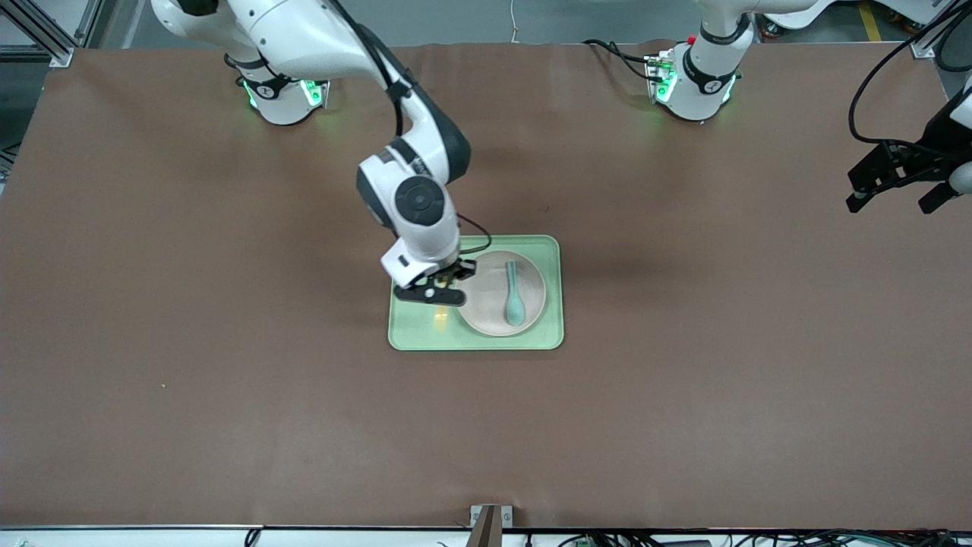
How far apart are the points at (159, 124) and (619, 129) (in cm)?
119.6
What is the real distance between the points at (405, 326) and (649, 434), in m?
0.560
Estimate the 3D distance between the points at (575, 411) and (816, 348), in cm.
54.2
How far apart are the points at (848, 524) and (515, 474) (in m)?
0.635
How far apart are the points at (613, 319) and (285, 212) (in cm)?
82.1
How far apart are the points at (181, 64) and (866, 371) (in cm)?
184.3
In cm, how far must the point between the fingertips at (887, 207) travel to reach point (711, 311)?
49.4
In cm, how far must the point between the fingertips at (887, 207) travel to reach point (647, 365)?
53.8
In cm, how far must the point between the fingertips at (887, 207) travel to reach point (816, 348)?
54.0
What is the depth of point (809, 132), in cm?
127.6
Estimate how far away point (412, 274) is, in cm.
79.3
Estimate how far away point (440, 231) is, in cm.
68.9
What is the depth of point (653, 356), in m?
1.075
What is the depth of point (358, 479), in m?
1.001
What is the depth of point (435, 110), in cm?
72.9
